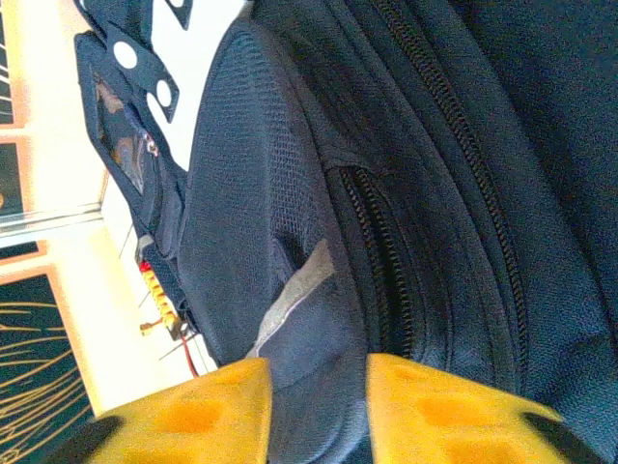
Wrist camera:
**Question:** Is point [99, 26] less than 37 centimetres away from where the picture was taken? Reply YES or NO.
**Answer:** YES

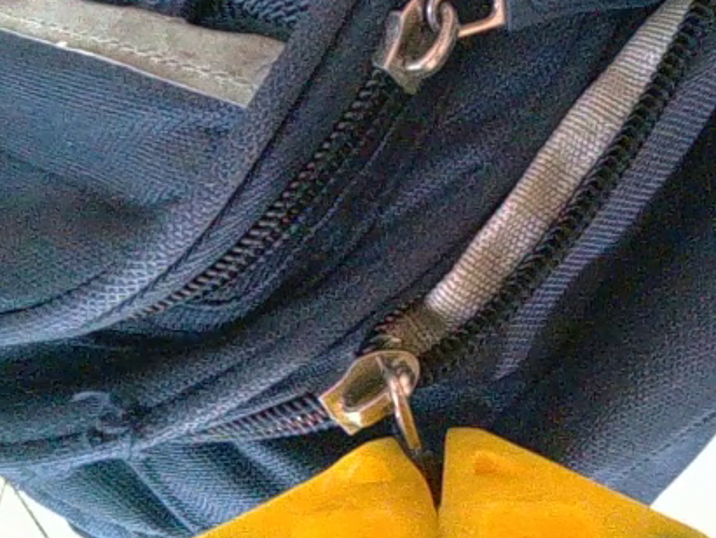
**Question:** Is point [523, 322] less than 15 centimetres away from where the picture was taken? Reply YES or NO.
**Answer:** YES

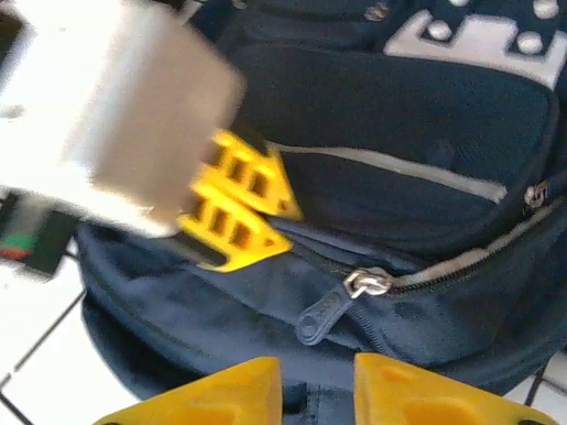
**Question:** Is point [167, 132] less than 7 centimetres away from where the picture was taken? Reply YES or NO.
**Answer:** NO

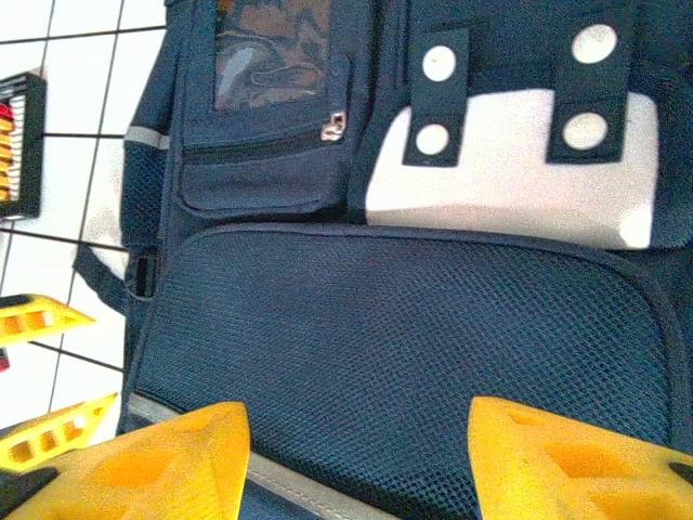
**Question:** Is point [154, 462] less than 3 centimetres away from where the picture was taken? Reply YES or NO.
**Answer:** NO

